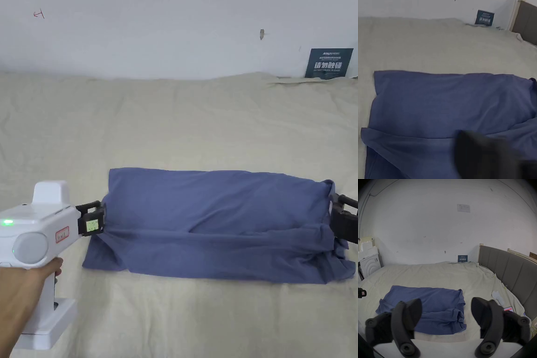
Q1. How far back from the lens is the spot at pixel <383, 73>?
(1) 190mm
(2) 400mm
(3) 90mm
(4) 43mm
A1. (2) 400mm

Q2. I need to know which of the shirt near <452, 124> and the spot at pixel <507, 57> is farther from the camera.
(1) the spot at pixel <507, 57>
(2) the shirt near <452, 124>
A2. (1) the spot at pixel <507, 57>

Q3. Does the spot at pixel <445, 28> sit beyond the 2000mm mark from the camera?
(1) Yes
(2) No
A3. (2) No

